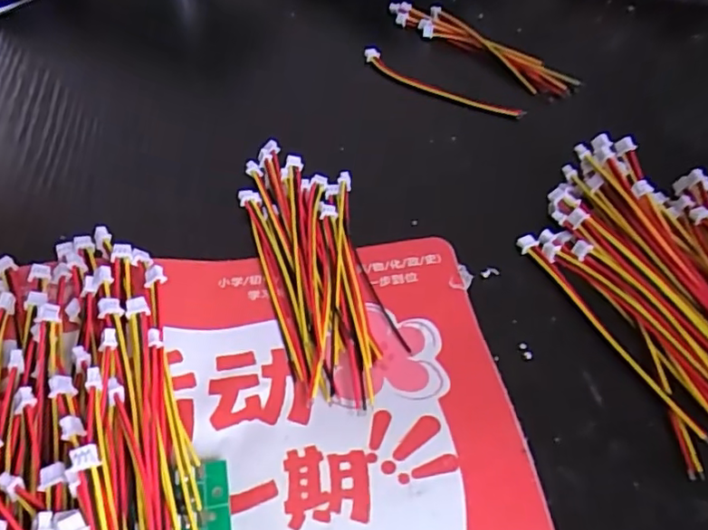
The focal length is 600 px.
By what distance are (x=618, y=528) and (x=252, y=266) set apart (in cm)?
11.5

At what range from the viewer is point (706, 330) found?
0.515 feet

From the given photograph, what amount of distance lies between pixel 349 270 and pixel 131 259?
6.0cm

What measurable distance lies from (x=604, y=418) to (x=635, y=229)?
0.201 ft

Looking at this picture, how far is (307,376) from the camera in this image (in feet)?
0.50

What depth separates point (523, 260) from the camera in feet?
0.60

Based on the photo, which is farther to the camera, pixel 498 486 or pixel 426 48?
pixel 426 48

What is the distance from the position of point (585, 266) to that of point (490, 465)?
0.07 m

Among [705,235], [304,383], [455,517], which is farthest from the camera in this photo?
[705,235]

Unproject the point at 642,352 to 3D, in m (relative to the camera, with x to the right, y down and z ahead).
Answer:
(0.076, 0.023, 0.158)

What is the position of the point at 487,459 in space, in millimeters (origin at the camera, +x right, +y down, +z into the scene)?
(30, 43, 133)

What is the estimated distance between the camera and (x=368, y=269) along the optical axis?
176 millimetres

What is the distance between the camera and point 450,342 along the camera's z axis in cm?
15.8

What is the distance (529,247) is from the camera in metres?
0.18

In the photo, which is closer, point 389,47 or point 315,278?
point 315,278

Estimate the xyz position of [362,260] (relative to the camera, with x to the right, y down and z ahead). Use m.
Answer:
(0.003, -0.001, 0.179)

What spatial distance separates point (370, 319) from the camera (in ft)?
0.54

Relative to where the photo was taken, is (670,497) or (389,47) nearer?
(670,497)

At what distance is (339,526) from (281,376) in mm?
41

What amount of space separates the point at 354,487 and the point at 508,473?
0.03m

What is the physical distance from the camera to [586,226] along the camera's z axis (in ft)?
0.58

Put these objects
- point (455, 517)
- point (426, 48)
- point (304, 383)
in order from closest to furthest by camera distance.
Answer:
1. point (455, 517)
2. point (304, 383)
3. point (426, 48)

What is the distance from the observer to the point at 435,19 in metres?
0.26
